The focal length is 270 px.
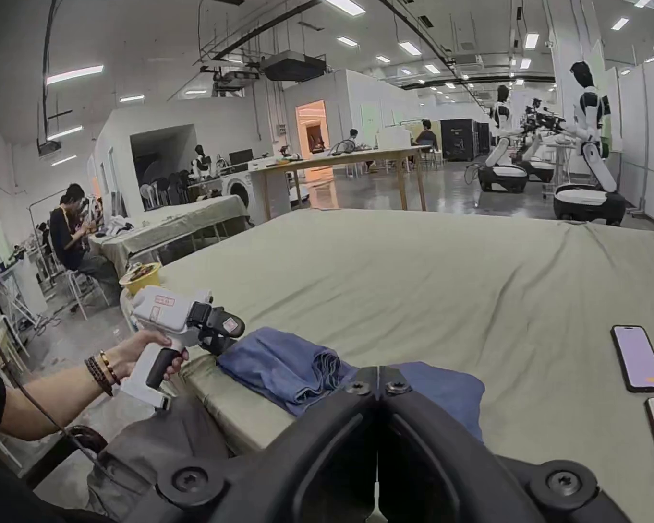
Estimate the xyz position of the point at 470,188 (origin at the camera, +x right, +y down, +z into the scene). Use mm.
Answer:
(2218, -1153, 3738)

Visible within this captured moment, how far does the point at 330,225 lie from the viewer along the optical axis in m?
1.25

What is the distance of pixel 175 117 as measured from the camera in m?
5.98

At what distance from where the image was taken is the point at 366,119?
7.06 m

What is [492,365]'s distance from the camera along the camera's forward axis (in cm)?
34.6

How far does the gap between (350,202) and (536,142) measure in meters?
3.38

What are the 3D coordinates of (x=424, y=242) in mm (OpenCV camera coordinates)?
(324, -65, 868)

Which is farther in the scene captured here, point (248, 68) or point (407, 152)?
point (248, 68)

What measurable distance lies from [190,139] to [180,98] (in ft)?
4.02

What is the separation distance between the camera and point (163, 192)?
20.219 feet

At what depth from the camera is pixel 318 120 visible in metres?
7.59

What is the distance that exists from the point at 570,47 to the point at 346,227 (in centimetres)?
608.2

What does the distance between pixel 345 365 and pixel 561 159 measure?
4.55m

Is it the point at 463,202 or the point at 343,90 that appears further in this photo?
the point at 343,90

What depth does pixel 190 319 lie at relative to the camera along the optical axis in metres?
0.42

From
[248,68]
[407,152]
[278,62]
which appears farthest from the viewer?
[248,68]

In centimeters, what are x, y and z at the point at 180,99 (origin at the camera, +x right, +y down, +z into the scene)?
(-419.2, -426.6, 597.2)

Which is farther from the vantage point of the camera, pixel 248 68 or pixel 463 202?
pixel 248 68

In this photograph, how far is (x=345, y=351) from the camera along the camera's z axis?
1.511 feet

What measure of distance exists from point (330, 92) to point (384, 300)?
7808 mm

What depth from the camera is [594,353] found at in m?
0.28

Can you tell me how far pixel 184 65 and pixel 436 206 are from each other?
7385 millimetres

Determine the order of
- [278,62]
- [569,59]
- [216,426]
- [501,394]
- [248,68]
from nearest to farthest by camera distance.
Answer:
[501,394]
[216,426]
[569,59]
[278,62]
[248,68]
